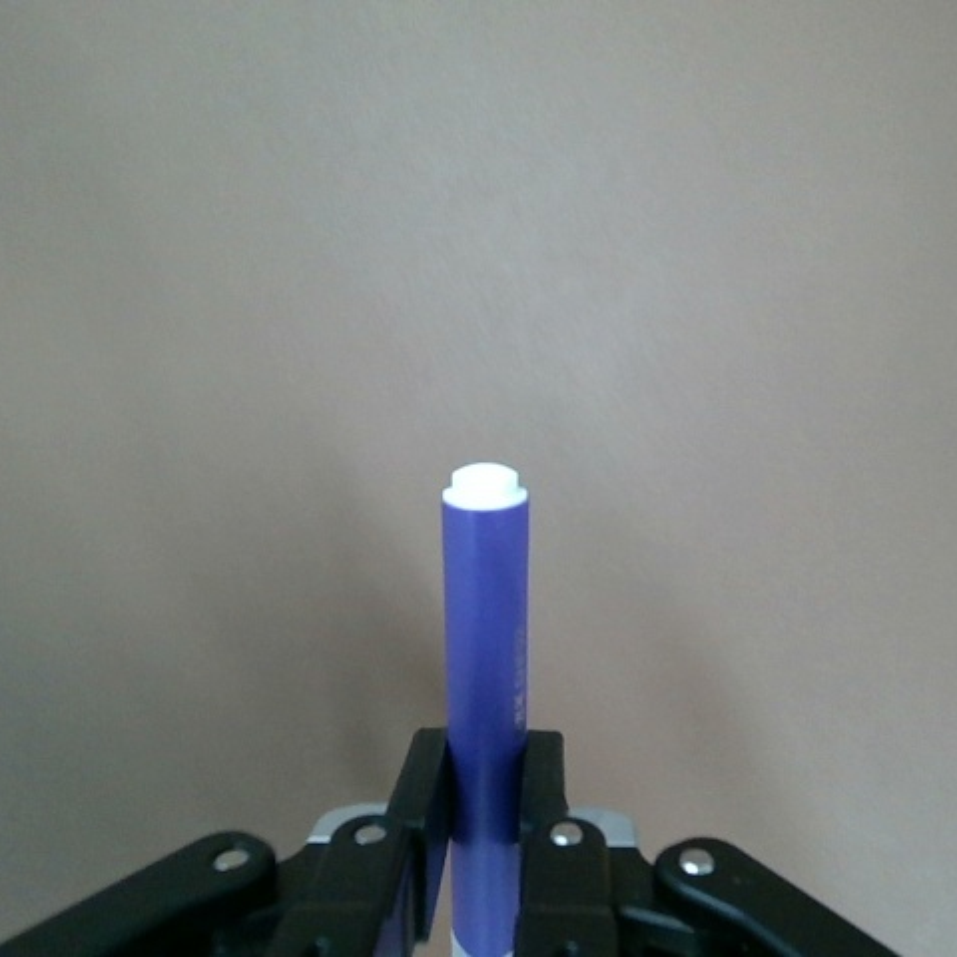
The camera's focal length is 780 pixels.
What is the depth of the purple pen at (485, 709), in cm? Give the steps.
Physical size ≈ 1.4 cm
Edges: (449, 709), (525, 709)
Apparent size = 525 - 449 = 76 px
Depth = focal length * physical size / apparent size = 780 * 1.4 / 76 = 14.4 cm
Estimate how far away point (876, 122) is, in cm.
34.1
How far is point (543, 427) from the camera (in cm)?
33.8
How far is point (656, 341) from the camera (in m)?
0.34
